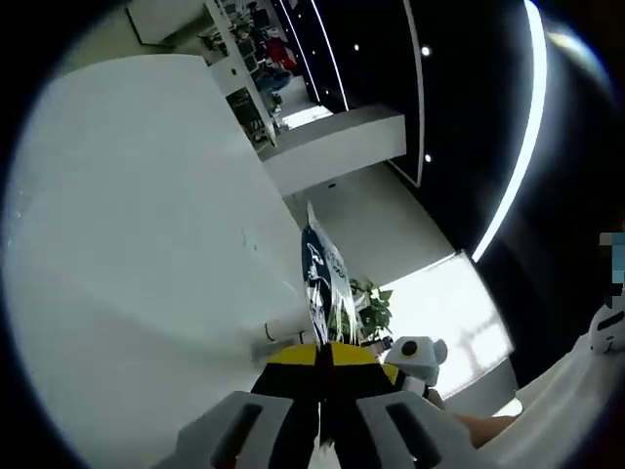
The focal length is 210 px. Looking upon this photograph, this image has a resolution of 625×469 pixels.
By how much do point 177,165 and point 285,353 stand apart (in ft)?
0.969

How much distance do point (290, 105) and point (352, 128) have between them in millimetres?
3942

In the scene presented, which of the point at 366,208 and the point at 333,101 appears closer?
the point at 366,208

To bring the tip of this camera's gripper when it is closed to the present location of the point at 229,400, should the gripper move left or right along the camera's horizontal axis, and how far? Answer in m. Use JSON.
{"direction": "left", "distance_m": 0.029}

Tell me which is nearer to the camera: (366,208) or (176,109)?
(176,109)

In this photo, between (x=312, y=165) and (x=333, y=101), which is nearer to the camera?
(x=312, y=165)

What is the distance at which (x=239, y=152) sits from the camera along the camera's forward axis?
56.9 cm

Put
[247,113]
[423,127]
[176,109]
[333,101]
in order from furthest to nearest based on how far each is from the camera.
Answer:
[333,101] > [247,113] > [423,127] > [176,109]

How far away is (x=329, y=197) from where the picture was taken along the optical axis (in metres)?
3.424

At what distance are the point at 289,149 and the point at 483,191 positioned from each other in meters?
2.488

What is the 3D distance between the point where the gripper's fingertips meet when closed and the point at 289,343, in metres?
0.159

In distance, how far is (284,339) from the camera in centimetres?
26.0

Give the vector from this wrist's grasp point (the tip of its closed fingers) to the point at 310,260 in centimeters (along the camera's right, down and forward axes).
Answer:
(-0.5, -4.2, 1.0)

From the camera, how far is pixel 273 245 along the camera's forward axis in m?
0.591

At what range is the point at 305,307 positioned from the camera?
0.655m

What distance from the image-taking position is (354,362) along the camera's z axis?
87 mm

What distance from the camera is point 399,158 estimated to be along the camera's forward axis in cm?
325.2

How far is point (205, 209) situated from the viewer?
0.942ft

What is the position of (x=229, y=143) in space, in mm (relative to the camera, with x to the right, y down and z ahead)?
(-268, -306, 504)

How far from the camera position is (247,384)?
0.209 meters

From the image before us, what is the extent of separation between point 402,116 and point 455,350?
121.36 inches

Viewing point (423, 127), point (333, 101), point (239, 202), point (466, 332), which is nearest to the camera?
point (239, 202)

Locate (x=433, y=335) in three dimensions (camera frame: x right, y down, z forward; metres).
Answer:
(1.347, 1.057, 2.074)

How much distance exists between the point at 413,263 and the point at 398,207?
95.5 centimetres

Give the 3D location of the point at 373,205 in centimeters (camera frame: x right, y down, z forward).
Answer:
(82.1, -66.9, 315.2)

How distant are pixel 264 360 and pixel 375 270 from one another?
2.537 m

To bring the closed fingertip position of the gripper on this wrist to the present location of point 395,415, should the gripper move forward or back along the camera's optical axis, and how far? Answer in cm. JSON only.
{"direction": "back", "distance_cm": 7.7}
